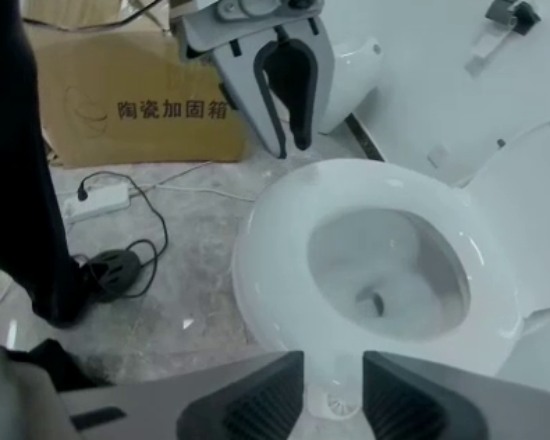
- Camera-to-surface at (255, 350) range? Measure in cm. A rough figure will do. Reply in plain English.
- Somewhere near 49 centimeters.
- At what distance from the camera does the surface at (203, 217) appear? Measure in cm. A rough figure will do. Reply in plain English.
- Roughly 72 centimeters.
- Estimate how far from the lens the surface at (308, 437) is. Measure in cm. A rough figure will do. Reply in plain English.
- The camera is 35 centimeters from the surface at (308, 437).
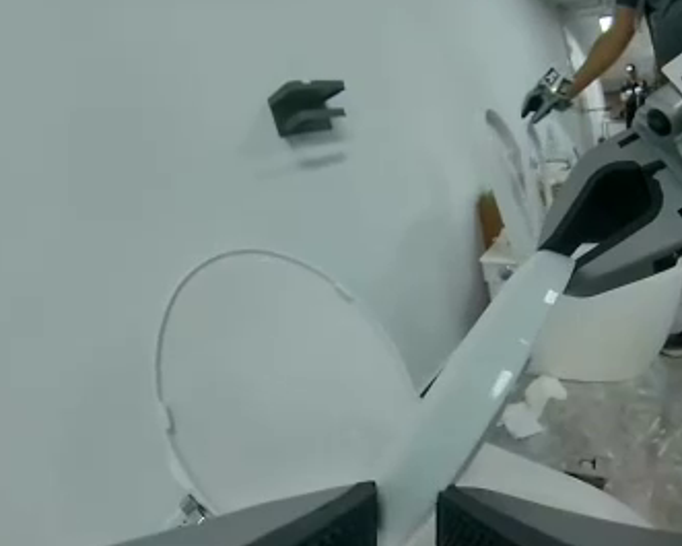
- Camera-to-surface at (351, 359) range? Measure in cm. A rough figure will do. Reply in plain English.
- Somewhere near 47 centimeters.
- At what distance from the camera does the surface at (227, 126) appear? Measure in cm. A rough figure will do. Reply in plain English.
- Roughly 69 centimeters.
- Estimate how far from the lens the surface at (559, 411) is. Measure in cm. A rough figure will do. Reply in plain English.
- The camera is 81 centimeters from the surface at (559, 411).
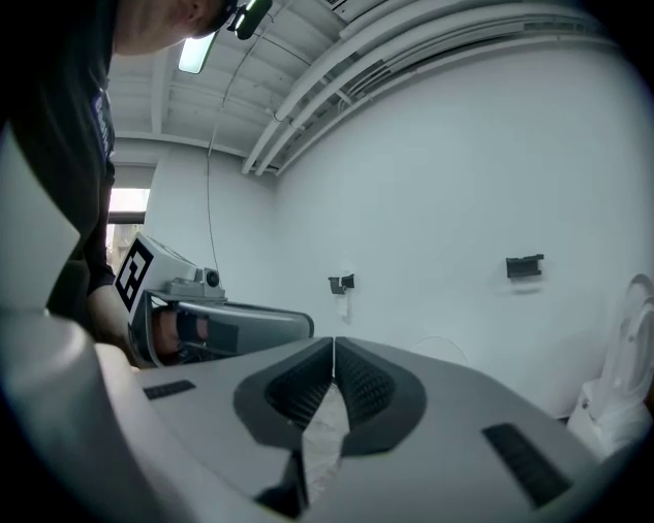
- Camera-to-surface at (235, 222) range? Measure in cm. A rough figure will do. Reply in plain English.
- Somewhere near 168 centimeters.
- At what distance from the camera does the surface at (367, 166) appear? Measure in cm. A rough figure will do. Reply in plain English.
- Roughly 106 centimeters.
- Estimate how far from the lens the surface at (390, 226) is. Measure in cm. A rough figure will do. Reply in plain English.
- The camera is 97 centimeters from the surface at (390, 226).
